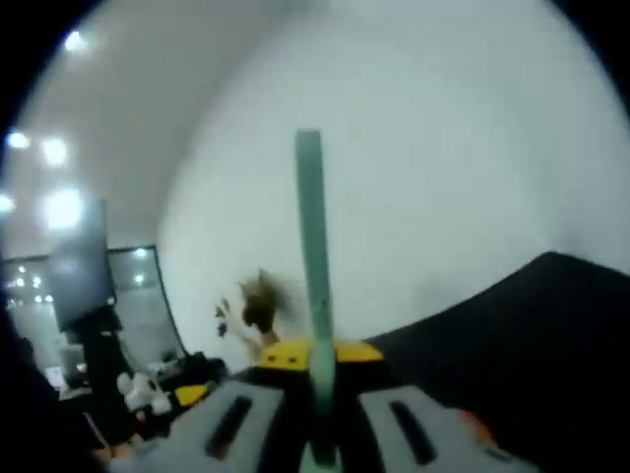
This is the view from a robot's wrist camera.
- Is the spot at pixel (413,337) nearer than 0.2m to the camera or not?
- No
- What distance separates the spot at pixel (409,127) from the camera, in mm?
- ~482mm
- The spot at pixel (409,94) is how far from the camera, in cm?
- ~46.3cm
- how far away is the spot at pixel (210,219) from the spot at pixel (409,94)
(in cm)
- ~116.1cm
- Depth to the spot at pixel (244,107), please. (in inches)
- ~34.3in
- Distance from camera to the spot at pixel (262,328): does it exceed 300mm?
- Yes
